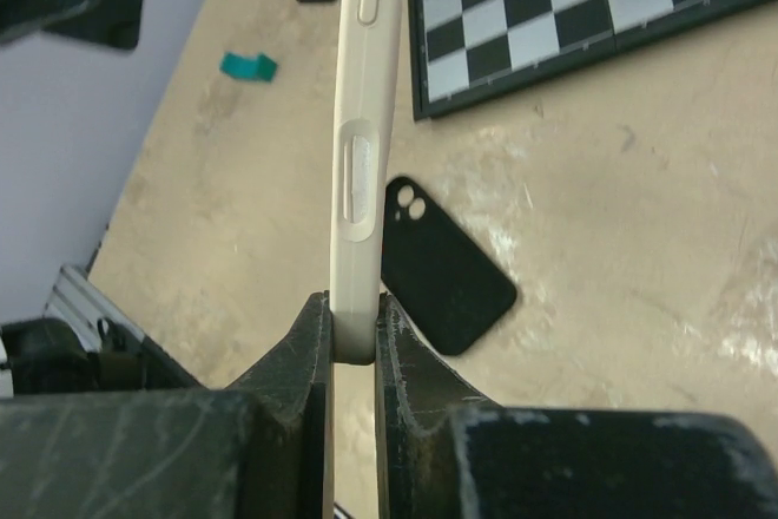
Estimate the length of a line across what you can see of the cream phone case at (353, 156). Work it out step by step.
Actual span ≈ 1.2 cm
Edges: (332, 155), (387, 159)
Span in pixels = sqrt((387 - 332)^2 + (159 - 155)^2) = 55 px
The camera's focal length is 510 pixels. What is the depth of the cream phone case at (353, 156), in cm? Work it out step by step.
Depth = focal length * actual span / span in pixels = 510 * 1.2 / 55 = 11.1 cm
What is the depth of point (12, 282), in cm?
73.0
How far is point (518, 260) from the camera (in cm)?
36.7
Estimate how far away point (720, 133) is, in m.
0.311
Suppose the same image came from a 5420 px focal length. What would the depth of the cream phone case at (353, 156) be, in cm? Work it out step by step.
Depth = focal length * actual span / span in pixels = 5420 * 1.2 / 55 = 118.3 cm
